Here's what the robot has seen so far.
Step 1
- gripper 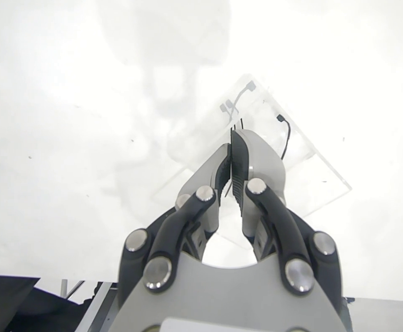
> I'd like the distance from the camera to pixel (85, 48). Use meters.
Roughly 0.111 metres
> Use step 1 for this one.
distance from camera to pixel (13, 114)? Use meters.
Roughly 0.141 metres
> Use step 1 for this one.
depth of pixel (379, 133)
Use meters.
Roughly 0.127 metres
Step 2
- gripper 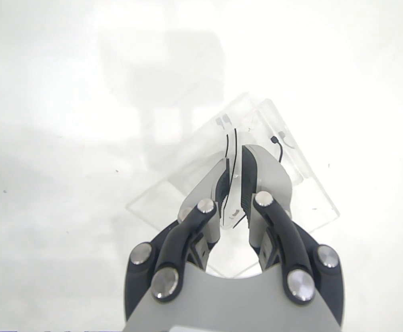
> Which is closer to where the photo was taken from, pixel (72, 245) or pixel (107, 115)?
Pixel (107, 115)
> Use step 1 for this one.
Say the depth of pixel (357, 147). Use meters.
Roughly 0.137 metres
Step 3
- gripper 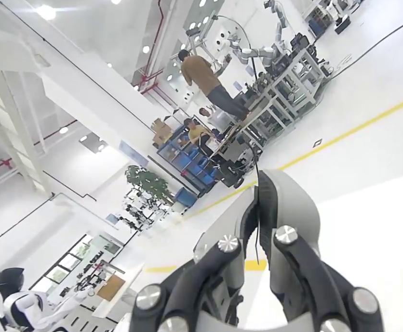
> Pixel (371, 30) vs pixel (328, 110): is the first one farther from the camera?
Yes
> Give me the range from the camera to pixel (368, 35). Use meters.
Roughly 3.566 metres
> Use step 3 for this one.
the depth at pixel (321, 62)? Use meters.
Roughly 3.970 metres
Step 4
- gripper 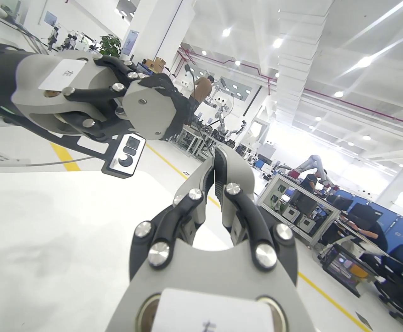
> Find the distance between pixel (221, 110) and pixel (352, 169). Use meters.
Roughly 5.720 metres
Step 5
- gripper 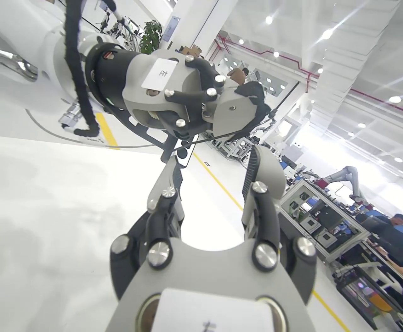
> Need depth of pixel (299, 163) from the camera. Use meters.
Roughly 5.812 metres
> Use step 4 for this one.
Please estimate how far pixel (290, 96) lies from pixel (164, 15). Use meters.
Roughly 4.760 metres
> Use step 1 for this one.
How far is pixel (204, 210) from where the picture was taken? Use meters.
Roughly 0.086 metres
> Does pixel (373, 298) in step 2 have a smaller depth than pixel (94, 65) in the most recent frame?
No
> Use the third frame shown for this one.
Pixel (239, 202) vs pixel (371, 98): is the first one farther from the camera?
No
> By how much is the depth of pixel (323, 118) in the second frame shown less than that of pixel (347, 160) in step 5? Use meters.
5.356 metres
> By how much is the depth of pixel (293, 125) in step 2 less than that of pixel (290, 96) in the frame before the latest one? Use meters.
5.042 metres
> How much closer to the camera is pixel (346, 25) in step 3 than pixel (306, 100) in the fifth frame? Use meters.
1.202 metres
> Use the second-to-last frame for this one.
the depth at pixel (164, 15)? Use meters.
Roughly 4.010 metres
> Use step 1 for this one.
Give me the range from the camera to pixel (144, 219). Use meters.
Roughly 0.206 metres
